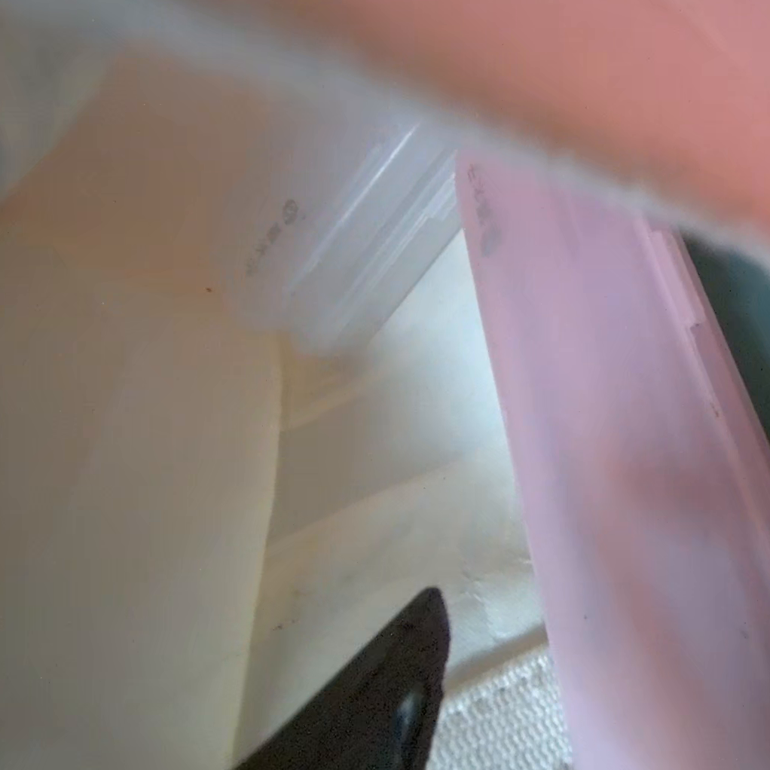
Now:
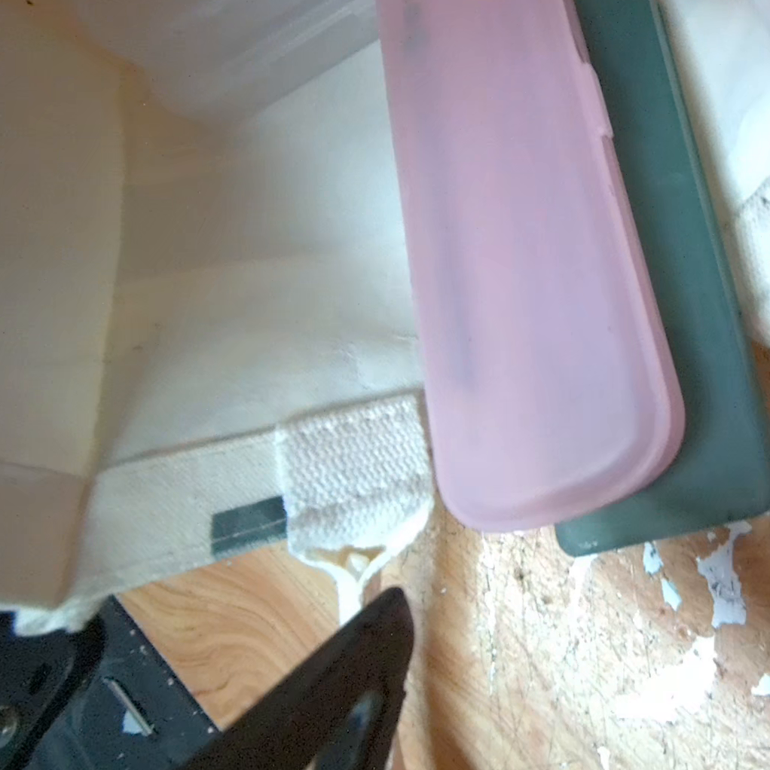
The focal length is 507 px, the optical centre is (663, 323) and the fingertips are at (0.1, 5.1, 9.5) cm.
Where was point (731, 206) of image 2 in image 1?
out of view
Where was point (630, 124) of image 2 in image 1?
[723, 279]
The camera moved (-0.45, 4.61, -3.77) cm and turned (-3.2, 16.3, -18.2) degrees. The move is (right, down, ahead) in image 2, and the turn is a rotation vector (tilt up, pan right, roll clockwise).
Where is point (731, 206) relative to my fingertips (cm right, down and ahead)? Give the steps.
In image 1: out of view, so can't triangulate
Estimated depth ≈ 17.3 cm
Right of the camera ≈ 2.3 cm
Down from the camera ≈ -3.7 cm
From the fingertips = (right, down, depth) - fingertips = (2.3, -3.7, 17.3) - (0.1, 5.1, 9.5) = (2.2, -8.8, 7.8) cm
Between the fingers? no
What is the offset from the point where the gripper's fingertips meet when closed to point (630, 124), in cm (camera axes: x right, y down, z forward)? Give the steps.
In image 1: (723, 279)
Lens distortion: small, but non-square pixels can throw off triangulation
Estimated depth ≈ 16.3 cm
Right of the camera ≈ -1.1 cm
Down from the camera ≈ -6.0 cm
From the fingertips = (right, down, depth) - fingertips = (-1.1, -6.0, 16.3) - (0.1, 5.1, 9.5) = (-1.2, -11.1, 6.8) cm
Between the fingers? no
